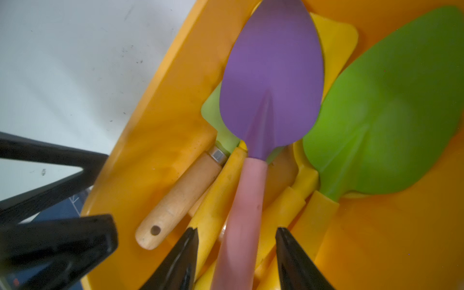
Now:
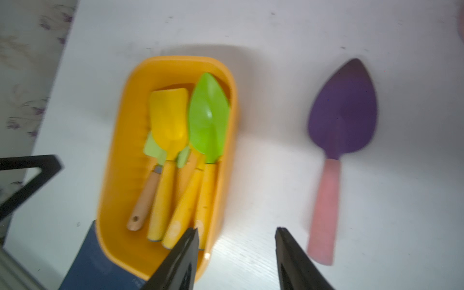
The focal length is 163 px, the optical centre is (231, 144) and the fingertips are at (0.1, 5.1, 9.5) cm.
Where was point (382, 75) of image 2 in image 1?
out of view
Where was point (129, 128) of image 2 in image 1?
[194, 57]
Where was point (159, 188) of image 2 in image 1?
[212, 191]
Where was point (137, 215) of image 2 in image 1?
[158, 224]
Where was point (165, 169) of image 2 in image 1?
[230, 163]
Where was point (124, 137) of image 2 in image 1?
[182, 72]
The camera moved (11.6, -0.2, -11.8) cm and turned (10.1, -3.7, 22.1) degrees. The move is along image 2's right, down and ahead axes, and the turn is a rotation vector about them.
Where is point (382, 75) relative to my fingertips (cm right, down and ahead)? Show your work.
In image 1: out of view, so can't triangulate
Depth ≈ 19.4 cm
Right of the camera ≈ 18.1 cm
Down from the camera ≈ -7.7 cm
From the fingertips = (right, down, depth) - fingertips = (18.1, -7.7, 19.4) - (0.1, 5.1, 9.5) = (18.0, -12.8, 9.9) cm
Between the fingers? no
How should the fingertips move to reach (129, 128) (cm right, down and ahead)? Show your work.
In image 1: (194, 57)
Lens distortion: small
With the camera's turn undone = (194, 57) rotated by (-10.1, 3.7, -22.1) degrees = (184, 108)
Shift in x = 184 - 129 = 55 px
Pixels from centre = 184 - 231 = -47 px
Depth = (focal length * move right - pixels from centre * move ahead) / shift = (163 * 11.6 - (-47) * (-11.8)) / 55 = (1890.8 - 554.6) / 55 = 1336.2 / 55 = 24.3 cm
Right of the camera ≈ -15.2 cm
Down from the camera ≈ -2.2 cm
From the fingertips = (right, down, depth) - fingertips = (-15.2, -2.2, 24.3) - (0.1, 5.1, 9.5) = (-15.3, -7.3, 14.8) cm
Between the fingers? no
